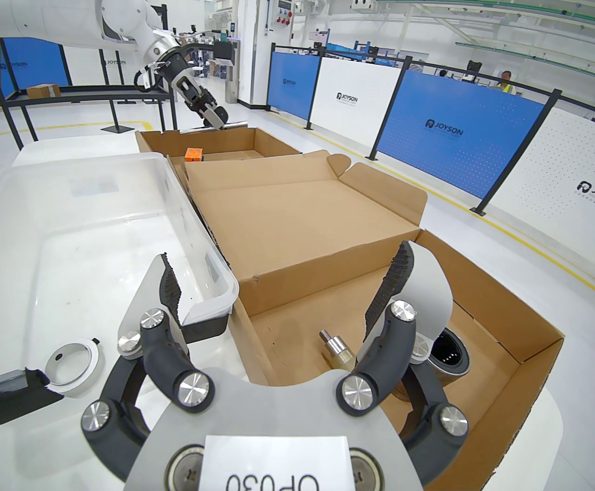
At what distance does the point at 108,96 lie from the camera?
48.42 inches

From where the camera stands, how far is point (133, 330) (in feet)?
0.28

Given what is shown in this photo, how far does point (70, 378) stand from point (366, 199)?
44.3 centimetres

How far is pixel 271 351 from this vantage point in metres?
0.24

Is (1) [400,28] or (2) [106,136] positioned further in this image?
(1) [400,28]

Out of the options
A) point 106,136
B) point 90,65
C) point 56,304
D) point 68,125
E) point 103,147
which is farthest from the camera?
point 90,65

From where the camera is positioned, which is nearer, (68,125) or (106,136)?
(106,136)

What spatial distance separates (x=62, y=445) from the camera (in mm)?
157

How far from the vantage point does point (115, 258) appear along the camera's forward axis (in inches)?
11.73

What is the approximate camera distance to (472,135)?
200.8 centimetres

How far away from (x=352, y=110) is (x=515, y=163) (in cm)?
195.9

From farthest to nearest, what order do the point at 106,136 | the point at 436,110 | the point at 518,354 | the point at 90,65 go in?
the point at 90,65 → the point at 436,110 → the point at 106,136 → the point at 518,354

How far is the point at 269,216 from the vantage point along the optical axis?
1.058 feet

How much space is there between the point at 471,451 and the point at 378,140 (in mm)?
3208

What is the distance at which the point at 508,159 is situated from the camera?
6.035 ft

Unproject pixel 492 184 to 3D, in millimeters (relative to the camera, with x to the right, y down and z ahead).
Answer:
(1991, -574, 2002)

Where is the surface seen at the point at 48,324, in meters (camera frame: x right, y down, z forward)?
(-0.240, 0.081, 0.223)

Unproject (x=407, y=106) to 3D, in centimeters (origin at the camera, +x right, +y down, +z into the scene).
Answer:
(137.8, -153.3, 239.1)

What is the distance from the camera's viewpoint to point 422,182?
8.236ft

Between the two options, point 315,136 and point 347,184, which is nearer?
point 347,184

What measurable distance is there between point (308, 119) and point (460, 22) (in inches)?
104.19

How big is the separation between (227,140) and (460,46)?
435.8 cm

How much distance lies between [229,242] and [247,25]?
5026 mm
